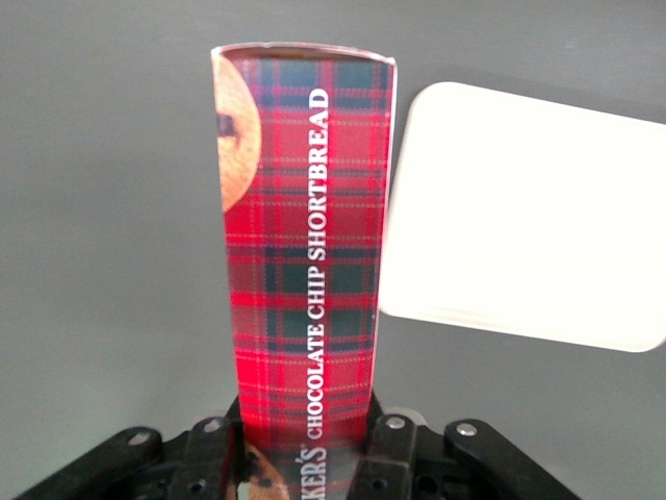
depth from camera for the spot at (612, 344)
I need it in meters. 0.507 meters or so.
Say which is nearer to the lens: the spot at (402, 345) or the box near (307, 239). The box near (307, 239).
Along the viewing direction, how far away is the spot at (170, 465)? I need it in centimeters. Close to 10.5 centimeters.
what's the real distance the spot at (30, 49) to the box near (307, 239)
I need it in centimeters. I get 45.7 centimeters.
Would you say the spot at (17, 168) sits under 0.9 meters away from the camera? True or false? true
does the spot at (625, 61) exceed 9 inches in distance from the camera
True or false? true
